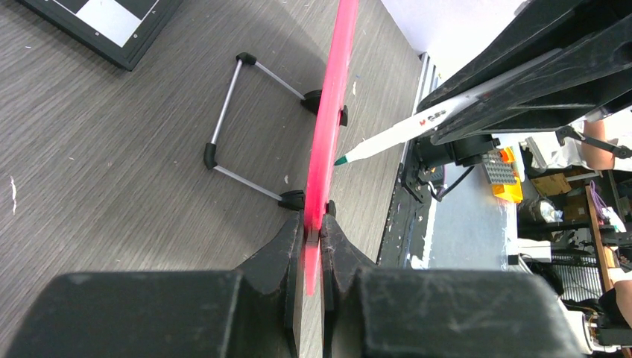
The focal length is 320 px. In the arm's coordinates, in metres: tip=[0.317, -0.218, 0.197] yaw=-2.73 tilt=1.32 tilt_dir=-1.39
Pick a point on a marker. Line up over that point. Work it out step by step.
Marker: at (428, 118)
Going straight down, the gripper lands at: (171, 256)
Gap right in the image ~ 0.039 m
Gap up in the image ~ 0.049 m
Image right, in the arm's axes = (cos(yaw), sin(yaw)) = (cos(-2.73), sin(-2.73)) = (-0.916, -0.400)
Image up, in the arm's axes = (-sin(yaw), cos(yaw)) = (0.400, -0.916)
Move = gap right * image right + gap up * image up = 0.039 * (-0.916, -0.400) + 0.049 * (0.400, -0.916) = (-0.016, -0.060) m
New position = tip + move = (0.317, -0.218) + (-0.016, -0.060) = (0.301, -0.278) m
Length of the move = sqrt((-0.016)**2 + (-0.060)**2) = 0.062 m
Lined up before moving (within 0.02 m)? 0.062 >= 0.02, so no
